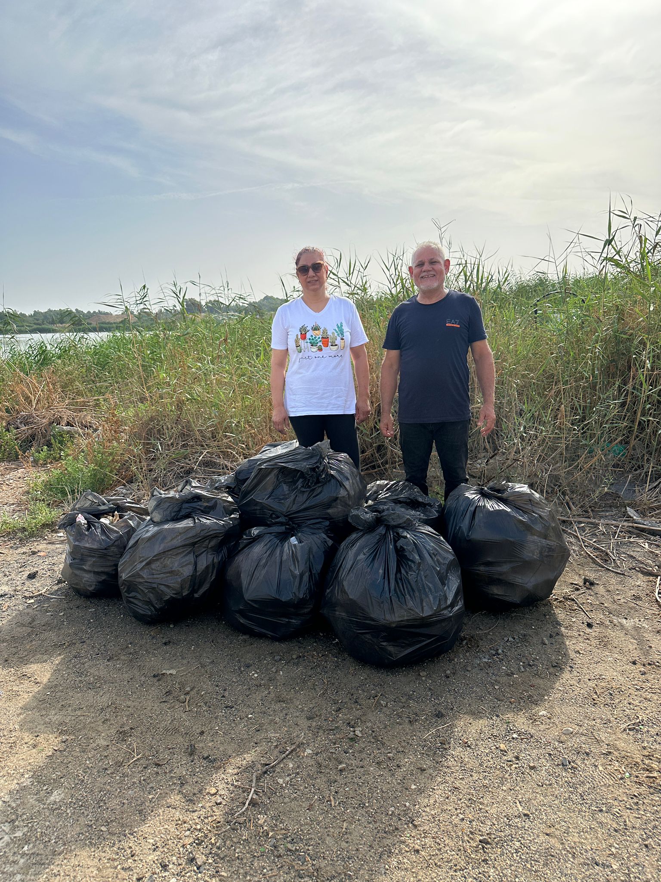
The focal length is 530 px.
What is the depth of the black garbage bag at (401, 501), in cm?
268.9
